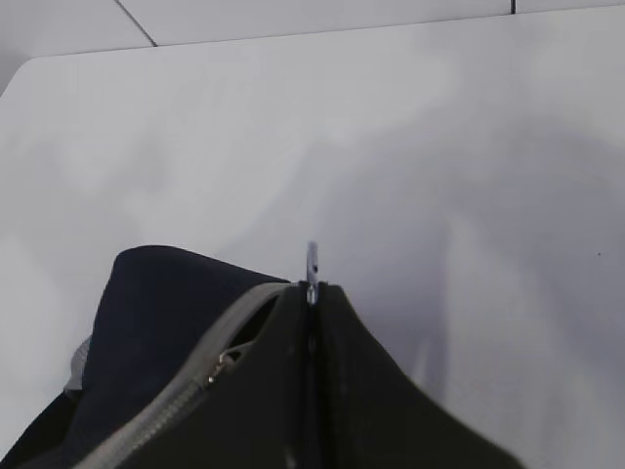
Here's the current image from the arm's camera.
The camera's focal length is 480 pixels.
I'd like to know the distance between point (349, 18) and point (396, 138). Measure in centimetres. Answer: about 15.2 cm
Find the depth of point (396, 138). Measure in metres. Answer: about 0.403 m
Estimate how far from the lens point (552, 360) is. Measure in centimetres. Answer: about 28.8 cm
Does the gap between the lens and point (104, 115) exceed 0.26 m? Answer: yes
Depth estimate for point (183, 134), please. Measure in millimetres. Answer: about 506 mm
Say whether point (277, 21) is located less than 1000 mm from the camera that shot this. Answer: yes
